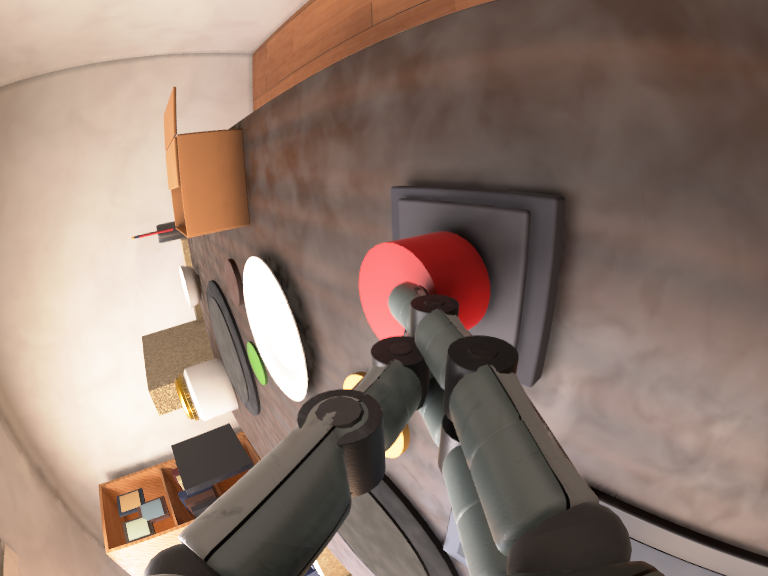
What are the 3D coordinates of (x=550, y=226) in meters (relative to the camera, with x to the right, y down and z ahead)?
(0.074, -0.027, 0.135)

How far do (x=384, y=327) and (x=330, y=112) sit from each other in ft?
0.650

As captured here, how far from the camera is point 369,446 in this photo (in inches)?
2.64

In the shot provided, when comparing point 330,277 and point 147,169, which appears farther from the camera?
point 147,169

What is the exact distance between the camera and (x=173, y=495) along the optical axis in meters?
2.040

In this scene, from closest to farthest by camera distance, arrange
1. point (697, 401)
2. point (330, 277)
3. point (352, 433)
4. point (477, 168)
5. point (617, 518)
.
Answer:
point (617, 518)
point (352, 433)
point (697, 401)
point (477, 168)
point (330, 277)

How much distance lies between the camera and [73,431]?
5.610ft

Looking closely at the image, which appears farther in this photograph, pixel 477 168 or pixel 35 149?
pixel 35 149

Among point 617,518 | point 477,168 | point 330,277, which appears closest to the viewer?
point 617,518

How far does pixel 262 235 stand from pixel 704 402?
0.488m

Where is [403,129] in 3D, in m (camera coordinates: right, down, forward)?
(0.013, -0.104, 0.203)

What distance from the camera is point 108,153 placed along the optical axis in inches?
63.60

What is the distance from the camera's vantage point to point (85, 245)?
5.434 ft

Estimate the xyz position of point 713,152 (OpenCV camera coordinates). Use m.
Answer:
(0.129, -0.053, 0.078)

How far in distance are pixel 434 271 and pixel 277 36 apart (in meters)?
2.424

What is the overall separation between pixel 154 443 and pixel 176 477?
446 millimetres

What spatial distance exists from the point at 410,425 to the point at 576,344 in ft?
0.586

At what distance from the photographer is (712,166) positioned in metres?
0.080

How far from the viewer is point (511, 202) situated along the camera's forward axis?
5.79 inches

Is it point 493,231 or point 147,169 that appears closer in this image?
point 493,231

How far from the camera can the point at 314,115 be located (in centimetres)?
27.7

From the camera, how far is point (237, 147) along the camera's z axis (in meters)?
0.430

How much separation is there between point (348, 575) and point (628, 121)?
2.108 m
